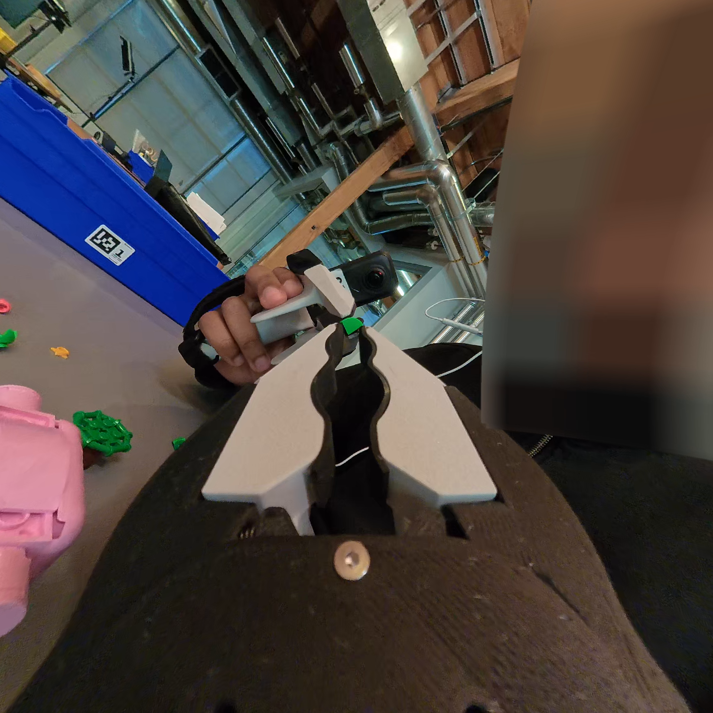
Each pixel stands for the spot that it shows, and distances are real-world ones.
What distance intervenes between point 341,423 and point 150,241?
0.34m

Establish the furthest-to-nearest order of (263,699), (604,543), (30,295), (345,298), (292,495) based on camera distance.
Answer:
(30,295) → (604,543) → (345,298) → (292,495) → (263,699)

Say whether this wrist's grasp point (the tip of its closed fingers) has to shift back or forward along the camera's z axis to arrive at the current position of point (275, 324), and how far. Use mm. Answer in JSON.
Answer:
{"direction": "forward", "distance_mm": 81}

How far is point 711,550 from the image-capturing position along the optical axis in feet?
0.61

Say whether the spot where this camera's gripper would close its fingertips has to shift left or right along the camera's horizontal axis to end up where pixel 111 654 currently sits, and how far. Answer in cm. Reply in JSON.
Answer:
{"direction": "left", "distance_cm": 3.3}

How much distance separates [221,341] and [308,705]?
21.4 centimetres

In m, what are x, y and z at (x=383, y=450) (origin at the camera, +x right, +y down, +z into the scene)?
(0.007, 0.023, 0.074)

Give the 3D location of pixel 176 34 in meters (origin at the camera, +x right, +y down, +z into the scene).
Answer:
(-2.718, -4.866, 4.518)

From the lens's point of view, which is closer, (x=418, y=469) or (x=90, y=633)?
(x=90, y=633)

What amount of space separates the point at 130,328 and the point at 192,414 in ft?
0.41

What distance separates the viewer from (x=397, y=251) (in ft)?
13.82

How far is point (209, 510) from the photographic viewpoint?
61mm

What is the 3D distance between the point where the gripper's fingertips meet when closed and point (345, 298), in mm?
21

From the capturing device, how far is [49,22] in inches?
90.39

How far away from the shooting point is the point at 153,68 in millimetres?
4930

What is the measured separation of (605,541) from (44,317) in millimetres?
431

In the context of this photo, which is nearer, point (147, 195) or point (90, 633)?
point (90, 633)

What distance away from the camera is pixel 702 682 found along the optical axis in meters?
0.15

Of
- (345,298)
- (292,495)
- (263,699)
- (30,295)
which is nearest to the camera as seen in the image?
(263,699)

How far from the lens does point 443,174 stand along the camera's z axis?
246.4 cm

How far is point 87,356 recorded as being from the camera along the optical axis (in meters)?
0.22

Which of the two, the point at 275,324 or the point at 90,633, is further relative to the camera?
the point at 275,324

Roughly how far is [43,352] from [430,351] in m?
0.39

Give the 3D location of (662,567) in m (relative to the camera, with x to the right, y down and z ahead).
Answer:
(0.192, 0.133, 0.188)

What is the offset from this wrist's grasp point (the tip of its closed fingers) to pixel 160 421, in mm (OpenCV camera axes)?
(-152, 65, 80)

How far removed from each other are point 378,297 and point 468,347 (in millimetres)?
181

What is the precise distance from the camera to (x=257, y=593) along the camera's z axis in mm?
46
